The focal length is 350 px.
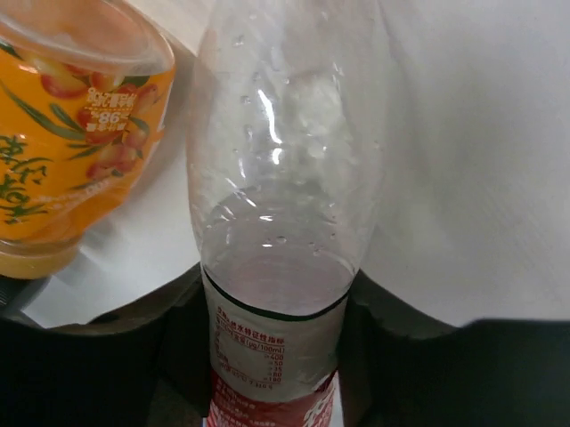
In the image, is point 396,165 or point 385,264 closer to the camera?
point 396,165

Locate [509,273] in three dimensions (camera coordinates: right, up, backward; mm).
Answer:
(90, -26, -144)

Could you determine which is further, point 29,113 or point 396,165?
point 396,165

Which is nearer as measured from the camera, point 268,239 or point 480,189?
point 268,239

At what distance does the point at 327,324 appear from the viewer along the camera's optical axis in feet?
0.341

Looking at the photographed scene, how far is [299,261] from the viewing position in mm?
100

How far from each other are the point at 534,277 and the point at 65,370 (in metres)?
0.162

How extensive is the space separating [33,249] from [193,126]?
82mm

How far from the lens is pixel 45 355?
43 millimetres

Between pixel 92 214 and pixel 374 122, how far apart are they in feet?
0.364

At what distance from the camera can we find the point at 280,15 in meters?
0.116

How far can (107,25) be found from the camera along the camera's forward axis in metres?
0.104

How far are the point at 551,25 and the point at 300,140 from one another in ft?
0.273

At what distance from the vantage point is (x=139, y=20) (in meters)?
0.118

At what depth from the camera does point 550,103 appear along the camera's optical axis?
0.372ft

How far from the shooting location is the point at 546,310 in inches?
5.83

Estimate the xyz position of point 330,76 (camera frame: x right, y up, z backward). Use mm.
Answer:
(13, 46, -121)
